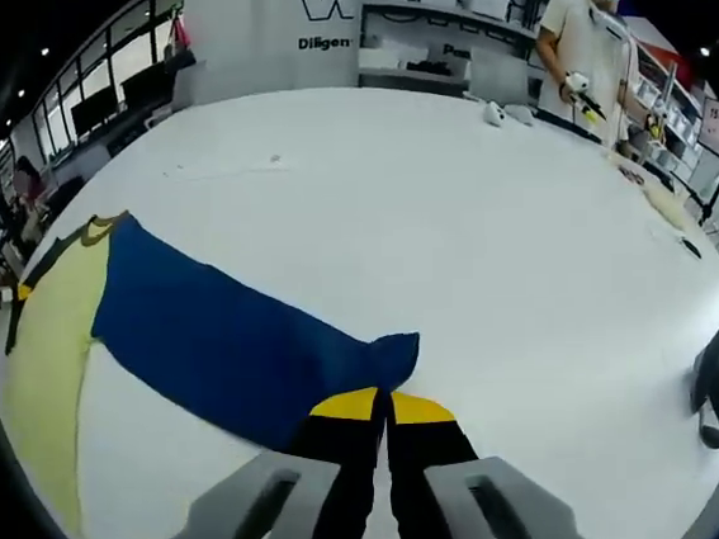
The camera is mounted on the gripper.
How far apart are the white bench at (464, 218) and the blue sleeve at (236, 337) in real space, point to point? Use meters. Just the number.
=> 0.248
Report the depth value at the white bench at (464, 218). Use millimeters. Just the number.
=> 273
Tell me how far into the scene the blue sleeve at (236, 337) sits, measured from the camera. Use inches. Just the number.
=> 6.6
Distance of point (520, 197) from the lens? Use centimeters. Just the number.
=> 31.0
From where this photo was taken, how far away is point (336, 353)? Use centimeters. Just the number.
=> 15.0
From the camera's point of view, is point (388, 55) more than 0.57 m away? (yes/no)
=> Yes
